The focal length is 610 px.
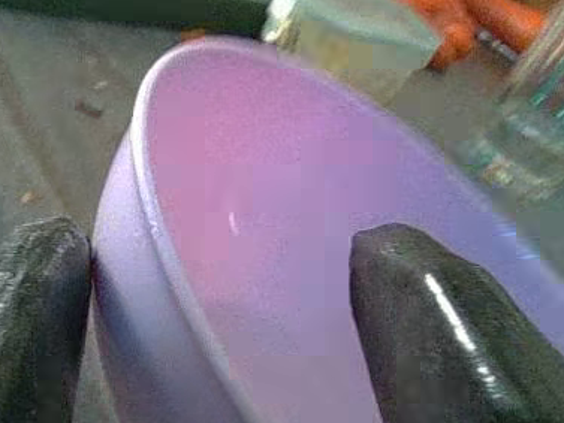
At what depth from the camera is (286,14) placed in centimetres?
30.9

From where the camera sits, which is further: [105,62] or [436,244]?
[105,62]

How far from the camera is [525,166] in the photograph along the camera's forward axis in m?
0.357

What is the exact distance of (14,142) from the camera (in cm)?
20.3

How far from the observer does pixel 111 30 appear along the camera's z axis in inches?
11.26

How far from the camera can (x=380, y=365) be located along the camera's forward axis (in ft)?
0.289

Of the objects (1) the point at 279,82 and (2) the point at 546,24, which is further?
(2) the point at 546,24

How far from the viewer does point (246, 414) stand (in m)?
0.068

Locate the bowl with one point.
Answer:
[323, 251]

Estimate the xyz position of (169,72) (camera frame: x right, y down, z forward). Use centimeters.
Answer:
(-2.3, -2.9, 12.3)

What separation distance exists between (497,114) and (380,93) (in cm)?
6.9

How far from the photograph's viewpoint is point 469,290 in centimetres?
7.5

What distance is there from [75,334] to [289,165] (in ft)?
0.333

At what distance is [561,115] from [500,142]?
35mm

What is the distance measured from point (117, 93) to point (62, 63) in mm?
28

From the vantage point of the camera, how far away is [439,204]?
0.190m

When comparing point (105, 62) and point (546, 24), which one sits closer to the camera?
point (105, 62)

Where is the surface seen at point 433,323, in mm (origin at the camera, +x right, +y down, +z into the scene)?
(18, 14, 74)
